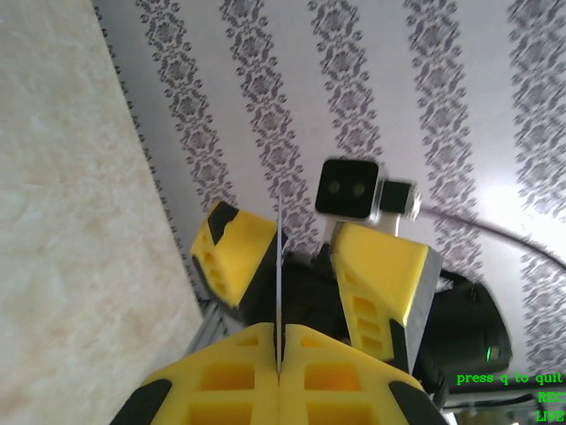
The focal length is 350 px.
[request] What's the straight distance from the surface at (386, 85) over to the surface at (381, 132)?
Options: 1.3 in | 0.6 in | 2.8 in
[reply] 2.8 in
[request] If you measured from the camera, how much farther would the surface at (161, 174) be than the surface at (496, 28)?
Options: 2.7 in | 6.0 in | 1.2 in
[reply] 6.0 in
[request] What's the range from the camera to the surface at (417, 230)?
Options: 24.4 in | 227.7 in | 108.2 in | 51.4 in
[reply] 24.4 in
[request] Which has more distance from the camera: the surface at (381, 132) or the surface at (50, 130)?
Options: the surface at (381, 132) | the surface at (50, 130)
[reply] the surface at (381, 132)
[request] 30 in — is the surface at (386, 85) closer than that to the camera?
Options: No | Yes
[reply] Yes
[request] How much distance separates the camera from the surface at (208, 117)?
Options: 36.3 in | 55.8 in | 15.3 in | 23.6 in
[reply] 23.6 in
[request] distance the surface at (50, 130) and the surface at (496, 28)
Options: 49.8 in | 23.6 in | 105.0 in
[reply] 23.6 in
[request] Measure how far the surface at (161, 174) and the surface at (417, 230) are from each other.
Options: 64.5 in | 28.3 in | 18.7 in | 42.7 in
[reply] 18.7 in
